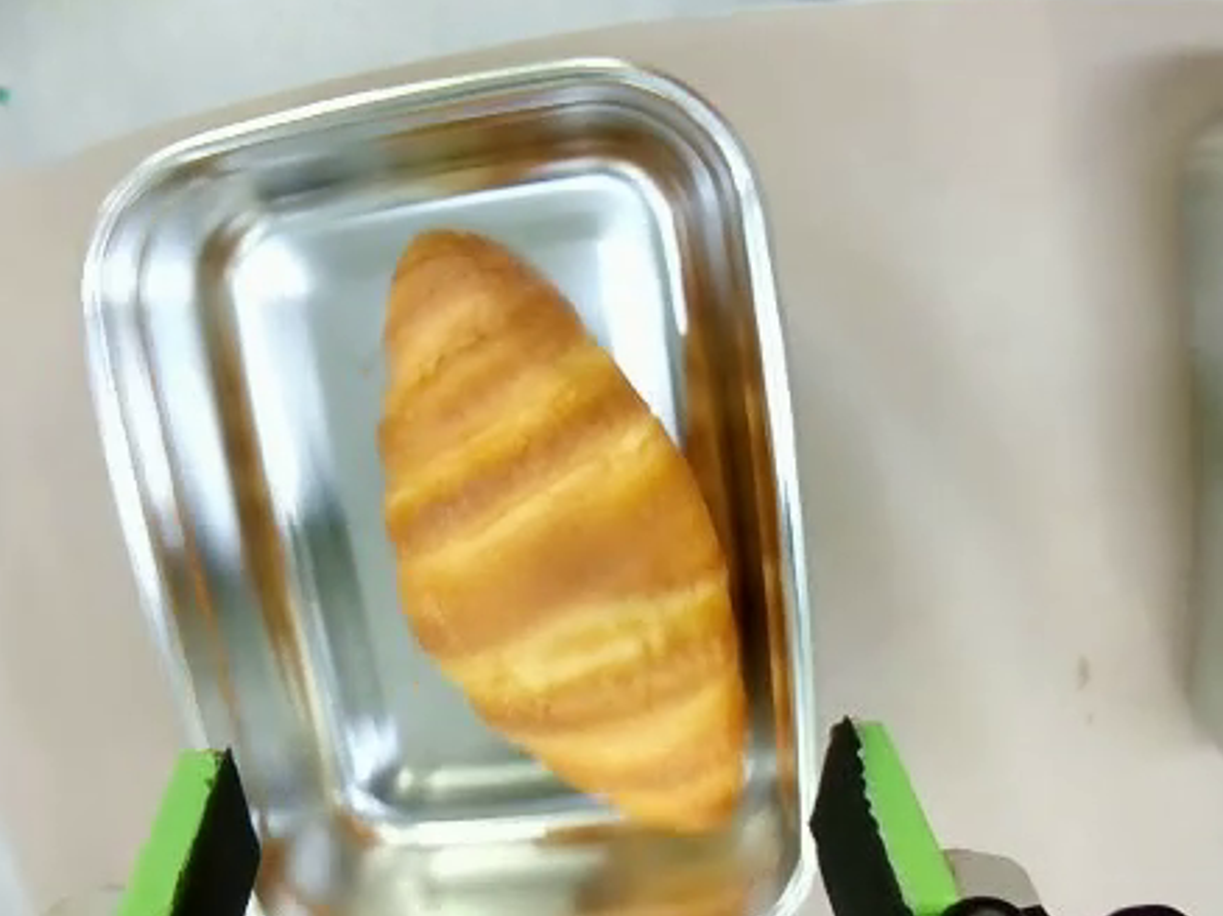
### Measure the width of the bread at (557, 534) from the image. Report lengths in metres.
0.064 m

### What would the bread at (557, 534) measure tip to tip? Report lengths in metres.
0.115 m

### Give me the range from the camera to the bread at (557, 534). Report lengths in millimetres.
194 mm

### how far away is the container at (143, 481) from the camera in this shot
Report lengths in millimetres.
197 mm

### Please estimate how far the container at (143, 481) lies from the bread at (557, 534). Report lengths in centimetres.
8.3 cm

